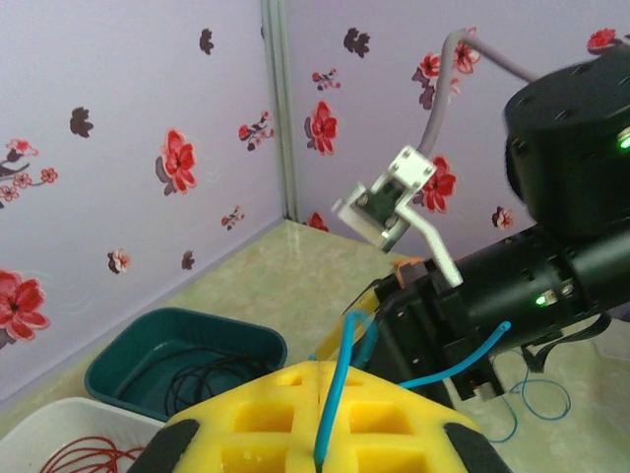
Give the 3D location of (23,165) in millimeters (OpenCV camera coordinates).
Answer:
(-389, -95, 509)

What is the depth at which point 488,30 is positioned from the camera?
0.60 m

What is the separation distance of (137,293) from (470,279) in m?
0.65

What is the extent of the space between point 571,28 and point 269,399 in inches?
26.96

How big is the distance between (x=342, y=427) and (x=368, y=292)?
7.99 inches

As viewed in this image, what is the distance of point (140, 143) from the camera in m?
0.64

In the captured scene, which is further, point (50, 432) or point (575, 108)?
point (50, 432)

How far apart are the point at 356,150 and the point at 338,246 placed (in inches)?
8.31

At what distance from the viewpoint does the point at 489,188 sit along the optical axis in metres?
0.71

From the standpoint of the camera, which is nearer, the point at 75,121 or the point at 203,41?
the point at 75,121

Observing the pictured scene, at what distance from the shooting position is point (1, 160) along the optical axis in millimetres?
489

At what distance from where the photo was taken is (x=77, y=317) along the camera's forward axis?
2.026 feet

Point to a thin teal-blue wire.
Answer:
[339,379]

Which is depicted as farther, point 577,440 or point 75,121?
point 75,121

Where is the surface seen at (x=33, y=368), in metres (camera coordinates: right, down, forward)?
(-0.426, 0.200, 0.580)

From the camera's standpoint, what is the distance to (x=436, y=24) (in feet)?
2.10

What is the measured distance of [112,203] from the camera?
62.2cm

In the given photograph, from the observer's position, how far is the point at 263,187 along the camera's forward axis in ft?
3.00
